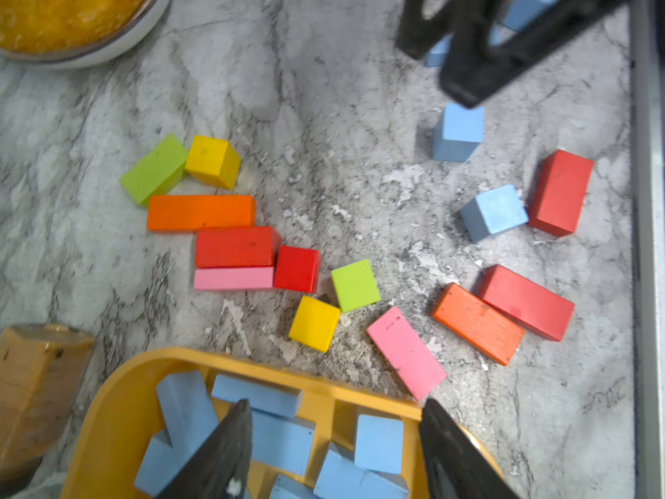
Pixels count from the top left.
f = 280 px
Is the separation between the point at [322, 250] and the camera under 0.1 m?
no

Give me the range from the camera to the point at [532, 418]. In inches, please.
roughly 8.0 in

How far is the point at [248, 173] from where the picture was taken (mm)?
roughly 247 mm

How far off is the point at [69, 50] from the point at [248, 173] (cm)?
roughly 17.3 cm

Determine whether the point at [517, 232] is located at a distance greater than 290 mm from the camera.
no

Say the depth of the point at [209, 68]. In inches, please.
roughly 10.5 in

